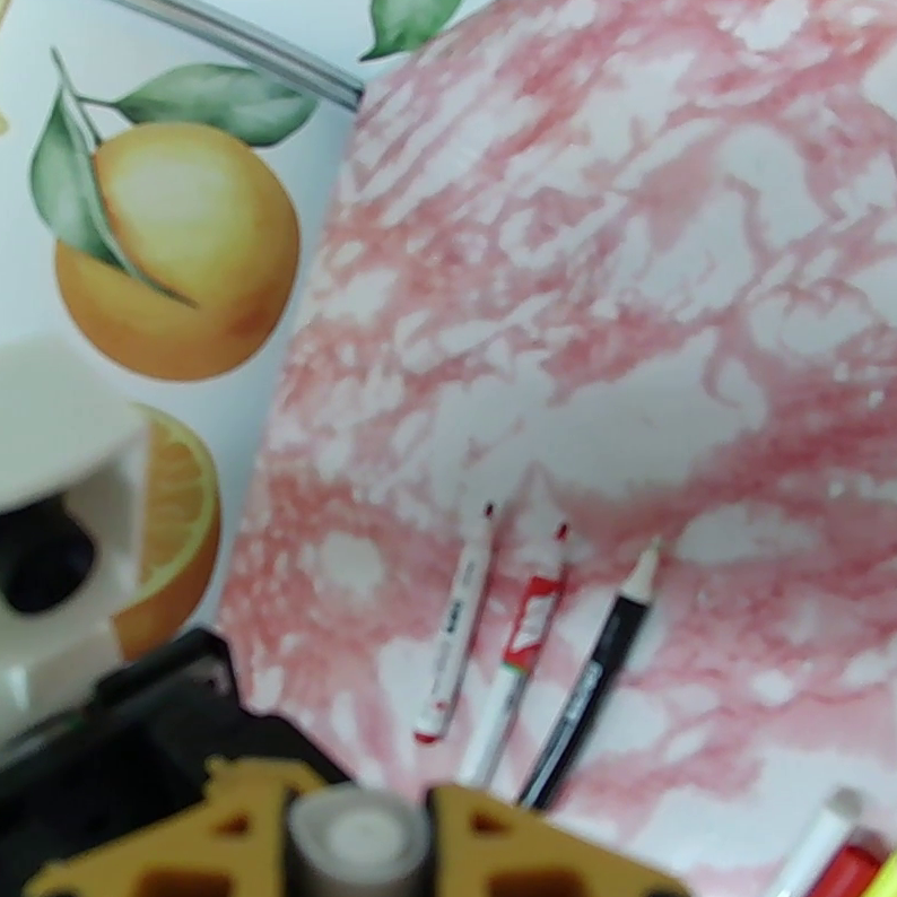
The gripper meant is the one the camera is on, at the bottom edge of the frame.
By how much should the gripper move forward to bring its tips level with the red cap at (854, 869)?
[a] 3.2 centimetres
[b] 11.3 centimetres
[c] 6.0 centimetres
[a]
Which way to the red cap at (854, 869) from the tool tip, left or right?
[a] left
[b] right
[b]
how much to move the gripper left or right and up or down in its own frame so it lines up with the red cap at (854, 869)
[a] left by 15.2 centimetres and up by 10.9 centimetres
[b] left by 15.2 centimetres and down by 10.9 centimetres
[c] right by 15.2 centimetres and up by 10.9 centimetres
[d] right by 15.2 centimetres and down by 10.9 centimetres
[d]
